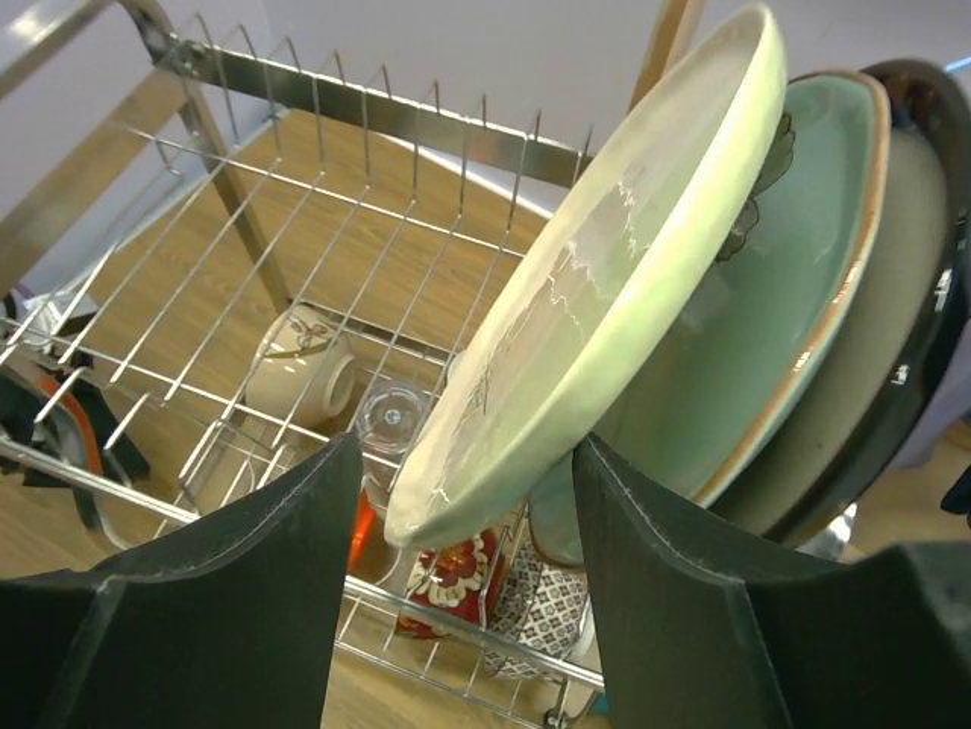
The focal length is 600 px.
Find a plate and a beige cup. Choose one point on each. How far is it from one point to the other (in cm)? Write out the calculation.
Plate: pixel (618, 304), depth ≈ 11.8 cm
Beige cup: pixel (305, 353), depth ≈ 51.8 cm
Offset across the image ≈ 18.6 cm
Depth offset = 51.8 - 11.8 = 40.0 cm
Straight-line distance = √(offset across the image² + depth offset²) = √(18.6² + 40.0²) = 44.1 cm
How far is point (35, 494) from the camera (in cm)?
58.2
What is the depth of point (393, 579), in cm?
55.1
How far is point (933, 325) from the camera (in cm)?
13.3
